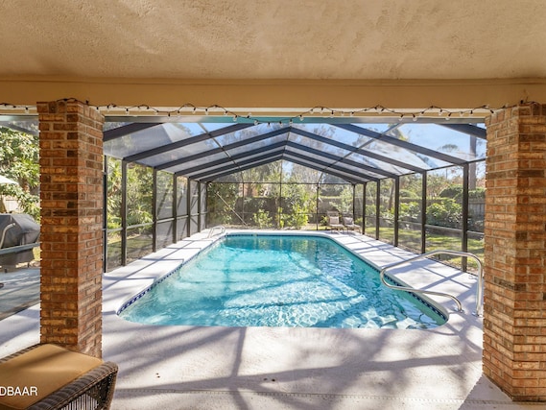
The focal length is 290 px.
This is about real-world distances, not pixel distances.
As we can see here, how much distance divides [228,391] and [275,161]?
11331 mm

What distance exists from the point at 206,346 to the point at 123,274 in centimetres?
339

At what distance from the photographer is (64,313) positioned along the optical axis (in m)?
2.30

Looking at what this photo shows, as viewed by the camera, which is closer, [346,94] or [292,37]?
[292,37]

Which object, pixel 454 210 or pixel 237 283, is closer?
pixel 237 283

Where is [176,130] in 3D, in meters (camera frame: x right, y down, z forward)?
(-1.72, -1.32, 5.16)

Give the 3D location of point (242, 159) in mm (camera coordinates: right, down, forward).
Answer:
(-1041, -1517, 9902)

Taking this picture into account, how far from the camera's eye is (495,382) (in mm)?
2474

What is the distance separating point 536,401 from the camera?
2.30m

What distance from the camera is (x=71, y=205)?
2.30m

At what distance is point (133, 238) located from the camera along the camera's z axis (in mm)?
6778

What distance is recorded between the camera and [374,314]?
486cm

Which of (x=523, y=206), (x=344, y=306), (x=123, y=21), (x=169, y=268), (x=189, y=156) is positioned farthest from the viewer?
(x=189, y=156)

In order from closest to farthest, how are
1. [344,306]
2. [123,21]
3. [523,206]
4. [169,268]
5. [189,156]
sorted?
[123,21]
[523,206]
[344,306]
[169,268]
[189,156]

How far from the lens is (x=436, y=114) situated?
2.59 meters

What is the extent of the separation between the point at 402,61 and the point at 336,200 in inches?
471

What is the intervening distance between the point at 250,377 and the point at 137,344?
1308mm

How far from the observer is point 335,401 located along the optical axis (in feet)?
7.42

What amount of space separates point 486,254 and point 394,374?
4.32 ft

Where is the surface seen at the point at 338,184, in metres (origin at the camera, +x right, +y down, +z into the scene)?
(3.01, -0.93, 13.69)

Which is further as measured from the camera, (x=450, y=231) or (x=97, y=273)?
(x=450, y=231)

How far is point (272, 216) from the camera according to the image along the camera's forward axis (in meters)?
14.0

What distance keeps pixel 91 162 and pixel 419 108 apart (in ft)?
9.11
